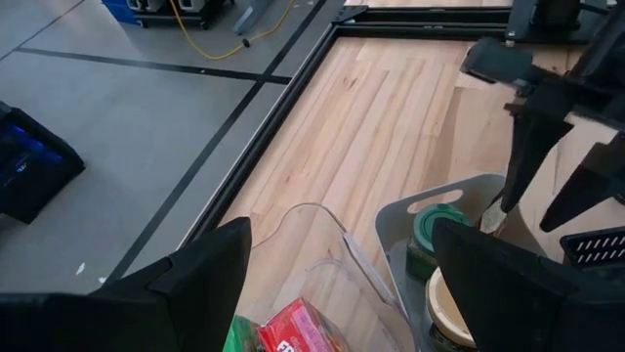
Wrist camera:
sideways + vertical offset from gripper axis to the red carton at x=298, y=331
Move the gripper 2.2 centimetres left and 12.1 centimetres down.
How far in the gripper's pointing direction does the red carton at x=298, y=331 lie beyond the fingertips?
7.5 centimetres forward.
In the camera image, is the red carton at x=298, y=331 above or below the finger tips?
In the camera image, the red carton at x=298, y=331 is below the finger tips.
